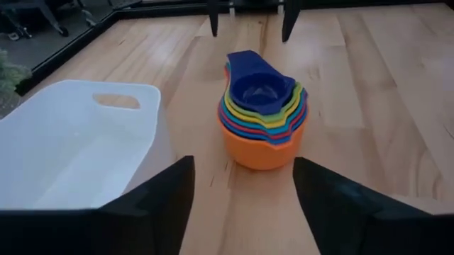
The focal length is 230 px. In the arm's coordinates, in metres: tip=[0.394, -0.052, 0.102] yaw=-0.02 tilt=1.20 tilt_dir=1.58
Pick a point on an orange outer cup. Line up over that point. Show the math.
Orange outer cup: at (262, 156)
Going straight down, the gripper lands at: (253, 251)
Offset right in the image: about 0.014 m
Offset up in the image: about 0.066 m
Image right, in the arm's axes = (cos(yaw), sin(yaw)) = (cos(-0.02), sin(-0.02)) = (1.000, -0.020)
Image up, in the arm's axes = (-sin(yaw), cos(yaw)) = (0.020, 1.000)
Move = offset right * image right + offset up * image up = 0.014 * (1.000, -0.020) + 0.066 * (0.020, 1.000) = (0.015, 0.066) m
Target = tip + move = (0.394, -0.052) + (0.015, 0.066) = (0.409, 0.014) m
Distance to move = sqrt(0.015^2 + 0.066^2) = 0.068 m
Lined up before moving (within 0.02 m)? 0.068 >= 0.02, so no
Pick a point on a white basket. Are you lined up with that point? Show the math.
White basket: at (84, 149)
Going straight down, the gripper lands at: (253, 251)
Offset right in the image: about -0.187 m
Offset up in the image: about 0.115 m
Image right, in the arm's axes = (cos(yaw), sin(yaw)) = (cos(-0.02), sin(-0.02)) = (1.000, -0.020)
Image up, in the arm's axes = (-sin(yaw), cos(yaw)) = (0.020, 1.000)
Move = offset right * image right + offset up * image up = -0.187 * (1.000, -0.020) + 0.115 * (0.020, 1.000) = (-0.185, 0.119) m
Target = tip + move = (0.394, -0.052) + (-0.185, 0.119) = (0.209, 0.067) m
Distance to move = sqrt((-0.185)^2 + 0.119^2) = 0.220 m
Lined up (within 0.02 m)? 0.220 >= 0.02, so no
